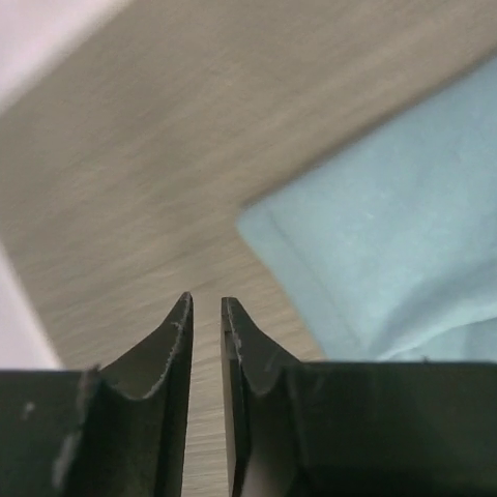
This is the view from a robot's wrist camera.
Operator: How much lateral travel brings the tool tip in line with the shirt near (425, 207)? Use a full sentence.
Robot: The arm's lateral step to align the jaws with the shirt near (425, 207) is 12 cm to the right.
Operator: How far into the scene is the shirt near (425, 207), counting from the camera? Use a full sentence.
Robot: The camera is separated from the shirt near (425, 207) by 22 cm.
